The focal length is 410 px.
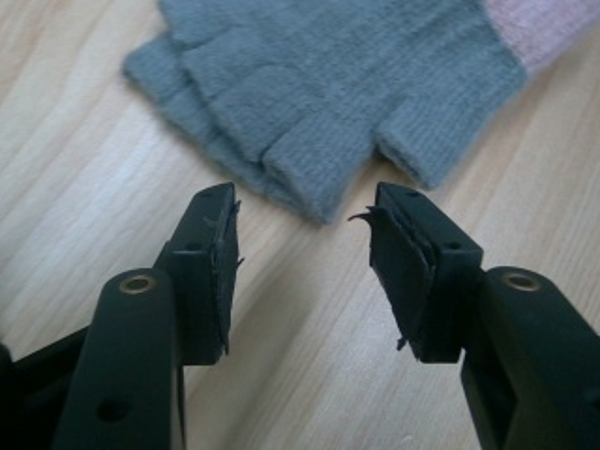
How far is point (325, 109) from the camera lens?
5.93 inches

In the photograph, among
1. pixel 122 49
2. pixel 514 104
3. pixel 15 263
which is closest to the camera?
pixel 15 263

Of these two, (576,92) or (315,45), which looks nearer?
(315,45)

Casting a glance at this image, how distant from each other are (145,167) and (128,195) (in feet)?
0.04

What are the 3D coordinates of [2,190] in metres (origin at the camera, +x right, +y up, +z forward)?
(-0.097, 0.011, 0.127)

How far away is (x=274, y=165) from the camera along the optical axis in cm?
13.7

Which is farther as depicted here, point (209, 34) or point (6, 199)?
point (209, 34)

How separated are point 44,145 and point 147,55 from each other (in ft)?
0.16

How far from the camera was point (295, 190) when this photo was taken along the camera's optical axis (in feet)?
0.45

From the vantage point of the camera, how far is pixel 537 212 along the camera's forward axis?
16.1 centimetres

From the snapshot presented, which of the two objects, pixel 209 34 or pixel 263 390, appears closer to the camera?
pixel 263 390

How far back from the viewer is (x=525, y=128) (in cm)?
17.2

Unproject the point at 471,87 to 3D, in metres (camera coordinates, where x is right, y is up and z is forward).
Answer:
(0.062, 0.050, 0.151)

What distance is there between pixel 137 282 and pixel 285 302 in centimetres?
6.6

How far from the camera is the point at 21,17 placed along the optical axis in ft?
0.48

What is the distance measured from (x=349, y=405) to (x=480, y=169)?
0.333ft

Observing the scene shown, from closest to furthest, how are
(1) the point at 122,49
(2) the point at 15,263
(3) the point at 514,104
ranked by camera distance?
(2) the point at 15,263
(1) the point at 122,49
(3) the point at 514,104

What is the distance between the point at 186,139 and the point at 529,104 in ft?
0.47

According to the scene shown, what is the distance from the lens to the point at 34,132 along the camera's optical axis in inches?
5.28

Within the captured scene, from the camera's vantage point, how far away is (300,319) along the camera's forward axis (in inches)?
5.20

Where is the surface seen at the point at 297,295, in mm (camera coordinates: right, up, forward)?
(-1, -23, 134)

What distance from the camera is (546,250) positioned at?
15.7 centimetres

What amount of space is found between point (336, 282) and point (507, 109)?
0.11 meters
